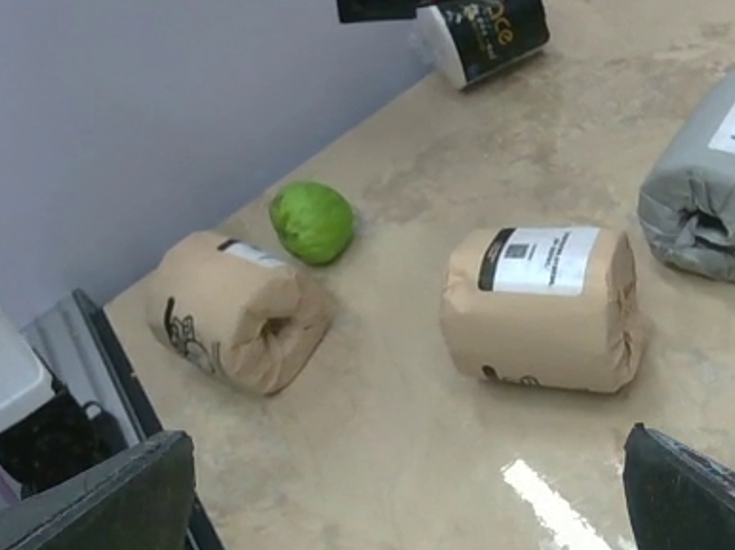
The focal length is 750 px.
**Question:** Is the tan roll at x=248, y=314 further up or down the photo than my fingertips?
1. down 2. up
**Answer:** 2

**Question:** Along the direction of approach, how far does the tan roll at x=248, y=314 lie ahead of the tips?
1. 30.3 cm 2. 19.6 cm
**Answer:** 1

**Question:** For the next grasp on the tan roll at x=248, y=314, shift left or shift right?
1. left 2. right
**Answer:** 1

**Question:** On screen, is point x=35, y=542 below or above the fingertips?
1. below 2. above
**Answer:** 1

